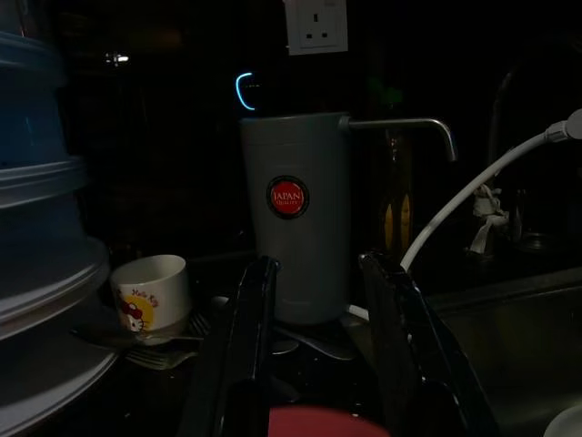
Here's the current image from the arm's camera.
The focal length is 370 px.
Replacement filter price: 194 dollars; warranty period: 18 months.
Q1. Is the fork at column 159, row 357 nearer to the point the photo was taken from than the spot at column 225, row 314? Return a boolean.
A1. False

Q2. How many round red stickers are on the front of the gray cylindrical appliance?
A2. One

Q3. What distance separates the spot at column 393, row 412 from the fork at column 159, row 357 (mm)? A rough figure will do.
A3. 365 mm.

Q4. Measure the spot at column 316, row 291 to the spot at column 225, row 314, straight line. Give it in mm. A rough figure will do.
A4. 347 mm.

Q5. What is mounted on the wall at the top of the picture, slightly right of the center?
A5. A power socket

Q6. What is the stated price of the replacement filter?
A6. 194 dollars

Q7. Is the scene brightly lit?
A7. No, the scene is quite dark.

